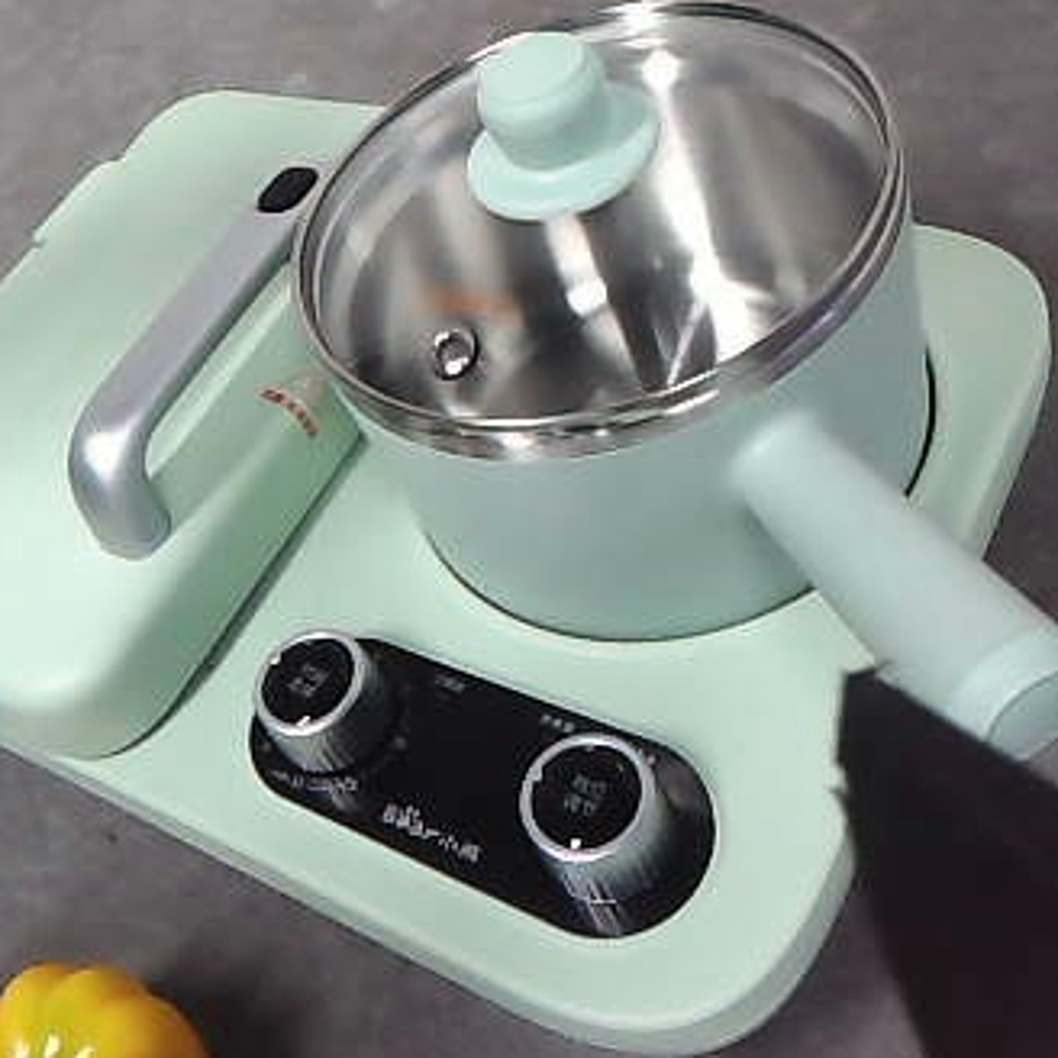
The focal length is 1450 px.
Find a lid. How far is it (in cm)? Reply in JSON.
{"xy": [624, 211], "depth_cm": 34.9}
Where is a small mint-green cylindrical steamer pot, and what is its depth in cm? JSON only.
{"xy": [695, 195], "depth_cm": 35.4}
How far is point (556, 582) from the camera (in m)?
0.373
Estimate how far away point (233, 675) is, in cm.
42.3
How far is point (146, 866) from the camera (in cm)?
45.8
